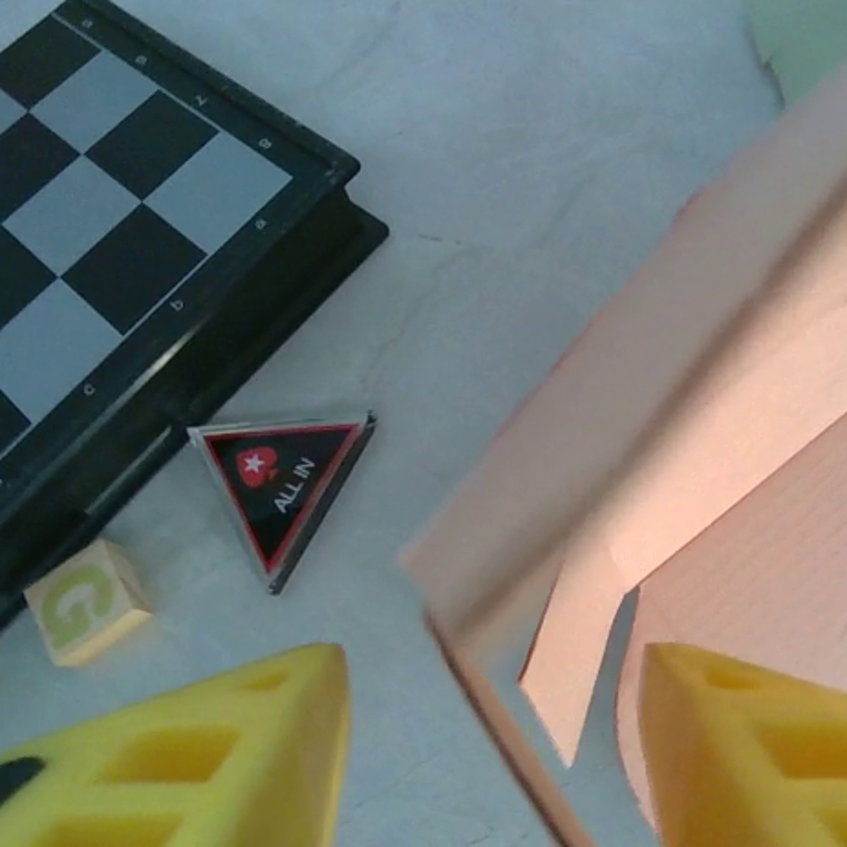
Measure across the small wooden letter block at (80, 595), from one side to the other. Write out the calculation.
Real span ≈ 3.3 cm
Edge pixels: (59, 565), (115, 644)
Span in the image = √((115 - 59)² + (644 - 565)²) = 97 px
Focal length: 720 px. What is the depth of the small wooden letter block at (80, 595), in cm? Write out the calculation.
Depth = focal length · real span / span in the image = 720 · 3.3 / 97 = 24.5 cm
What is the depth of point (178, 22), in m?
0.359
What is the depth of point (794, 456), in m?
0.227
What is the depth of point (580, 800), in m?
0.206
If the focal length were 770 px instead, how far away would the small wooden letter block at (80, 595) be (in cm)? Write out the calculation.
Depth = focal length · real span / span in the image = 770 · 3.3 / 97 = 26.2 cm
